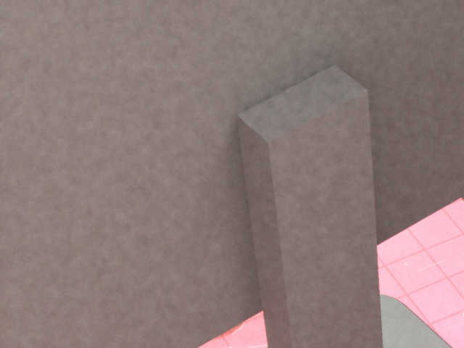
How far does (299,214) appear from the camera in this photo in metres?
0.72

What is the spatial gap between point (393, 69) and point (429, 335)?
9.99 inches

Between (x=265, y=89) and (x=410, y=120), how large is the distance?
0.339ft

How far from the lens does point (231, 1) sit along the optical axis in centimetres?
65.9

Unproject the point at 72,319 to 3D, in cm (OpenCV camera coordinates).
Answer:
(-7.3, 6.6, 70.6)

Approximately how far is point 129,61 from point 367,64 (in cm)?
13.7

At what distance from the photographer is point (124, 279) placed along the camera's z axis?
2.337 ft

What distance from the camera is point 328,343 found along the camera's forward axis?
0.78m

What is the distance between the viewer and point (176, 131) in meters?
0.68

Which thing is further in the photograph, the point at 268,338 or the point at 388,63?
the point at 268,338

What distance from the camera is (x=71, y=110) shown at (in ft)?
2.10

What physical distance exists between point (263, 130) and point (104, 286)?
0.10 metres

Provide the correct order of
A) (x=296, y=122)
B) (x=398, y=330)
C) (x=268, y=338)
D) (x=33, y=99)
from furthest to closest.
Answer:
(x=398, y=330) → (x=268, y=338) → (x=296, y=122) → (x=33, y=99)

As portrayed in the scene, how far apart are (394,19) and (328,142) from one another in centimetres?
7.0

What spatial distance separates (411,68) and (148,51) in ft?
0.52

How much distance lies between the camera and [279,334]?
30.54 inches

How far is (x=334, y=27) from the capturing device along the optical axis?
27.70 inches

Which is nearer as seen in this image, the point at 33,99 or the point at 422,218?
the point at 33,99

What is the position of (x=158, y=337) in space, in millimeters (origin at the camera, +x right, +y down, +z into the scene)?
(-36, 79, 748)

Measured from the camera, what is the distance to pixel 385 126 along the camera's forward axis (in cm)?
76.1

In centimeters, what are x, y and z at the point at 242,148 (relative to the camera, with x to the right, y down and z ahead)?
(0.5, -1.1, 70.7)

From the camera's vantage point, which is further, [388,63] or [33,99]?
[388,63]

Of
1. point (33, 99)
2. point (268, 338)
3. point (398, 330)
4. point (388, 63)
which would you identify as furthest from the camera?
point (398, 330)
